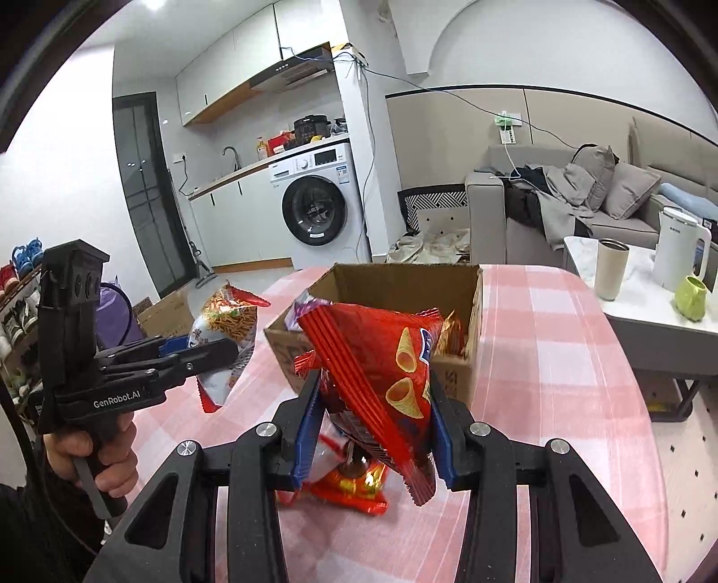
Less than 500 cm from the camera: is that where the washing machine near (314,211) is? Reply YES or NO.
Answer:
YES
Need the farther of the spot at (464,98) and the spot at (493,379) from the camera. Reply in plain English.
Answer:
The spot at (464,98) is further away.
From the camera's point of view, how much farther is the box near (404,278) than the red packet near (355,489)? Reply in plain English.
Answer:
The gap is 16.4 cm.
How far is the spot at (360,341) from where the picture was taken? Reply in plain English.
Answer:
9.4 cm or so.
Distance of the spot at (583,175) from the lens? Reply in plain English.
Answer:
It's roughly 112.1 cm from the lens.
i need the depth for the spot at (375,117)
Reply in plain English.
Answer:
Approximately 156.4 cm.
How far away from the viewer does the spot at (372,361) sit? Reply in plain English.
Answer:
9.4 cm, roughly.
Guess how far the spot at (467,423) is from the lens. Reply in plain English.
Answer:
Roughly 8.3 cm.
